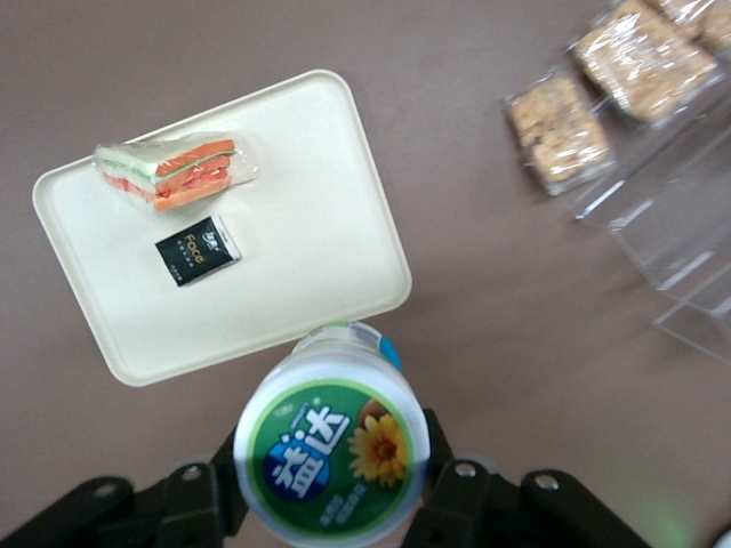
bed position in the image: Bed not visible.
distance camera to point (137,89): 47.3 cm.
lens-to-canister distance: 12.0 cm.
